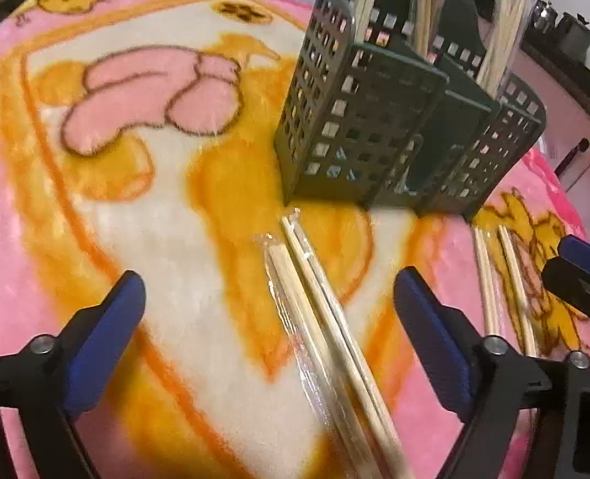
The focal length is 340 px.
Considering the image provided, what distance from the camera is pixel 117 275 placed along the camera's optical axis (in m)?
0.148

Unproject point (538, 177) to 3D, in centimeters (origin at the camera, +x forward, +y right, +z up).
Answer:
(39.9, 36.0, 7.4)

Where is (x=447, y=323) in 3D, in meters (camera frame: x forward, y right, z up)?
(0.083, 0.041, -0.024)

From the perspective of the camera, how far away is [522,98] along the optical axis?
0.207 m

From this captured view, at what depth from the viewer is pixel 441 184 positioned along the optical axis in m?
0.226

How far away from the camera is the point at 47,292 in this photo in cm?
12.8

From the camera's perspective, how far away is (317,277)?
0.182 metres

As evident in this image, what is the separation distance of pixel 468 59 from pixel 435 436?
264mm

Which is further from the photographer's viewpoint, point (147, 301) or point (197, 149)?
point (197, 149)

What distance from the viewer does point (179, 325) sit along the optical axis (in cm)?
14.7

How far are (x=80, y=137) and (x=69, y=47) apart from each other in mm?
145

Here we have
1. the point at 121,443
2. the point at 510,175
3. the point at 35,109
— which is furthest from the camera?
the point at 510,175

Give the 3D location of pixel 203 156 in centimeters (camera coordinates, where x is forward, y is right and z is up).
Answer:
(21.1, -5.9, 5.4)

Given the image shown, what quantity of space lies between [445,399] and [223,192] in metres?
0.166

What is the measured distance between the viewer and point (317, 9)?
17.0cm

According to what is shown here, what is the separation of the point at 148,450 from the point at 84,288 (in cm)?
8.1

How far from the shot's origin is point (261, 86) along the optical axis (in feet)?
0.926

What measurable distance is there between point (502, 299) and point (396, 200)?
0.394ft

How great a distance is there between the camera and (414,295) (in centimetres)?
9.9

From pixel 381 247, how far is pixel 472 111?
104 mm

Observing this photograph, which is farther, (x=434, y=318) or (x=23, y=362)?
(x=434, y=318)

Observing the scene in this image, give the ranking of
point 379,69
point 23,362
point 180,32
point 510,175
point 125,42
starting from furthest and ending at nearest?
point 510,175, point 180,32, point 125,42, point 379,69, point 23,362

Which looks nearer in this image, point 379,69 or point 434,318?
point 434,318
